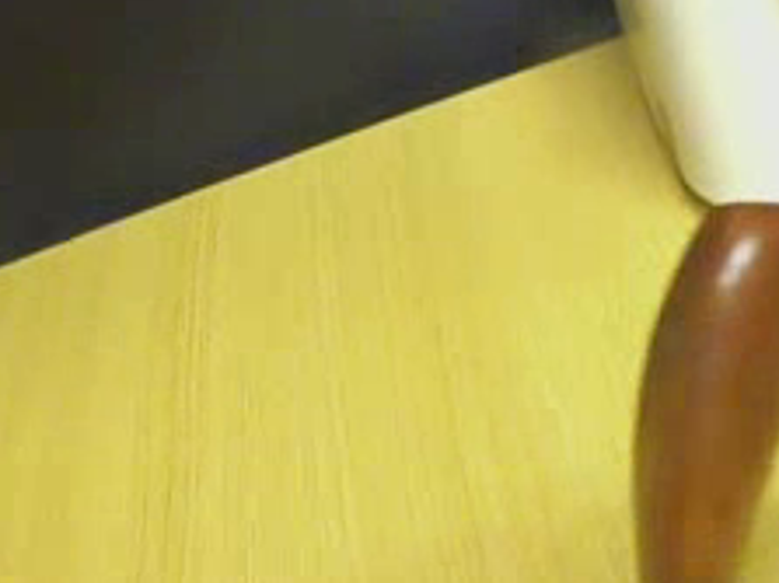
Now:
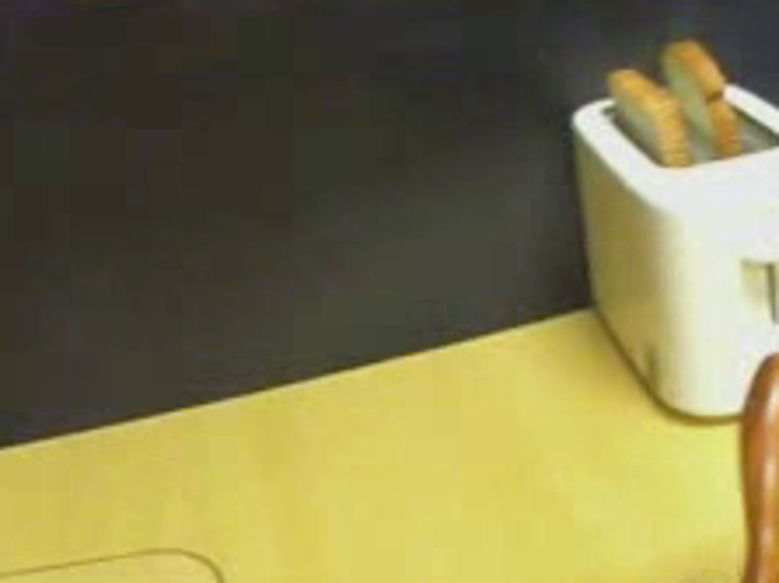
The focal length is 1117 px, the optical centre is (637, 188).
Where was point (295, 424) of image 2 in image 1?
[223, 243]
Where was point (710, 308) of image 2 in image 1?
[727, 37]
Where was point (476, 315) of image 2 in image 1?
[457, 61]
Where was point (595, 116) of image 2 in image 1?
out of view
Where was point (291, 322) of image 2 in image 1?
[204, 106]
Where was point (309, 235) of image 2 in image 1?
out of view
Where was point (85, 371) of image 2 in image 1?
out of view
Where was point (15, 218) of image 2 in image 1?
out of view
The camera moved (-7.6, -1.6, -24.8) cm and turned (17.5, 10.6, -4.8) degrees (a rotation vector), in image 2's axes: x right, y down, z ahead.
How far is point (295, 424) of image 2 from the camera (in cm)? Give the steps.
Same point in image 1: (223, 243)
Lens distortion: too large to triangulate
Estimated depth ≈ 68.8 cm
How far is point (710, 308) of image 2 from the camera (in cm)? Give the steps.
Same point in image 1: (727, 37)
Lens distortion: too large to triangulate
Estimated depth ≈ 62.3 cm
